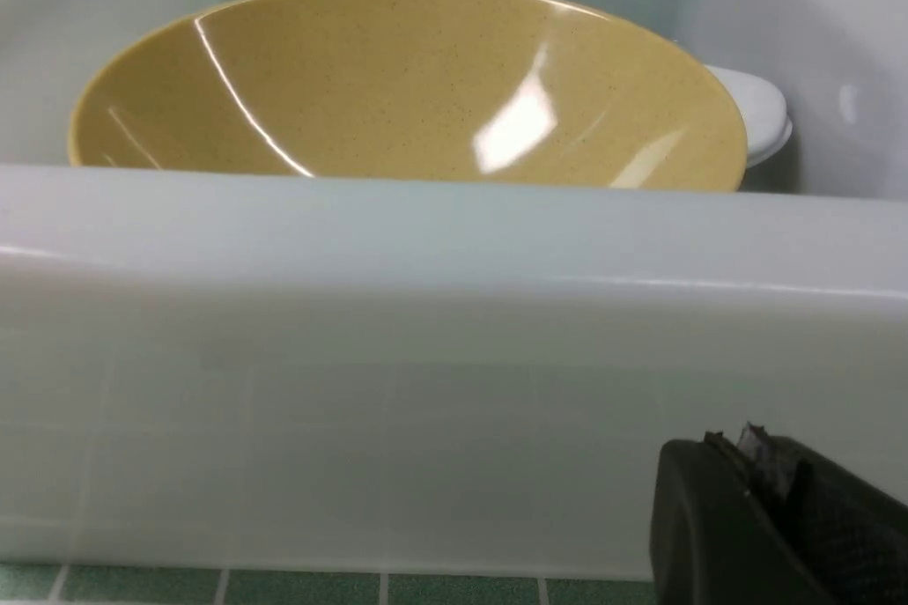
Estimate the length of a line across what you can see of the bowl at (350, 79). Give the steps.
True size ≈ 21.9 cm
Opposite edges: (103, 69), (727, 92)
Size in pixels = √((727 − 103)² + (92 − 69)²) = 624 px
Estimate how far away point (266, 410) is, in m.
0.170
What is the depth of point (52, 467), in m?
0.193
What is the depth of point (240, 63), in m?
0.326
